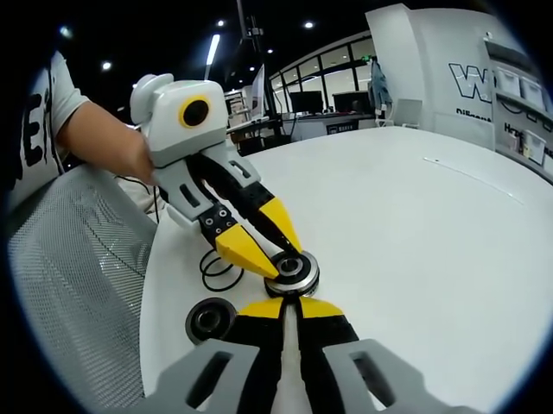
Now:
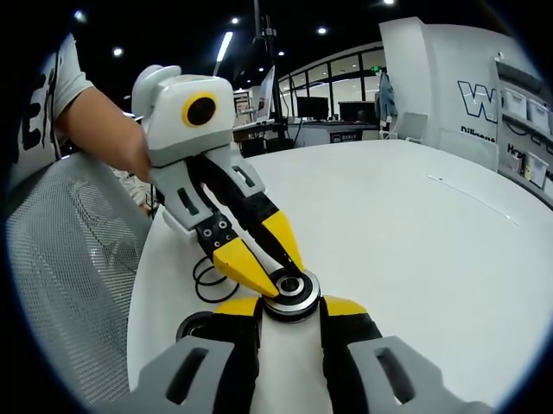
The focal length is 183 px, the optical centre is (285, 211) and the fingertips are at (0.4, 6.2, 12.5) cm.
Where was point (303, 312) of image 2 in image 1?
[302, 290]
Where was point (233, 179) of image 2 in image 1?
[230, 172]
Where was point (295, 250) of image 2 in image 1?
[292, 233]
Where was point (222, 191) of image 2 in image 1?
[221, 185]
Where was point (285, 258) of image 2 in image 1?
[283, 240]
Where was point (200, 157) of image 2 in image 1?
[198, 155]
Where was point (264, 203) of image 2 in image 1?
[260, 191]
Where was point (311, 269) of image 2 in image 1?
[309, 250]
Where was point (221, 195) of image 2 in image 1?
[221, 189]
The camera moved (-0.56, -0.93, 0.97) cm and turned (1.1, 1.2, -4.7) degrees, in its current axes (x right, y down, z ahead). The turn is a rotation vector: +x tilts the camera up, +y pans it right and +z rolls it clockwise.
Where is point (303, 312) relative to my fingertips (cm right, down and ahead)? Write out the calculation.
In image 1: (302, 290)
Lens distortion: too large to triangulate
Estimated depth ≈ 11.0 cm
Right of the camera ≈ 1.2 cm
Down from the camera ≈ 6.8 cm
From the fingertips = (right, down, depth) − fingertips = (1.2, 6.8, 11.0) − (0.4, 6.2, 12.5) = (0.8, 0.6, -1.5) cm
Is that point where the fingertips would close? yes
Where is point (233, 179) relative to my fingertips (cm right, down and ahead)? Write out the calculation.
In image 1: (230, 172)
Lens distortion: small
With the camera's turn undone = (230, 172) rotated by (-1.1, -1.2, 4.7) degrees = (229, 171)
Parallax in y = 171 − 179 = -8 px, too small to triangulate
Estimated depth ≈ 14.0 cm
Right of the camera = (x − centre x) × depth / focal length = (233 − 285) × 14.0 / 183 = -4.0 cm
Down from the camera = (y − centre y) × depth / focal length = (179 − 211) × 14.0 / 183 = -2.4 cm
From the fingertips = (right, down, depth) − fingertips = (-4.0, -2.4, 14.0) − (0.4, 6.2, 12.5) = (-4.4, -8.6, 1.5) cm
Is that point where the fingertips would close? no
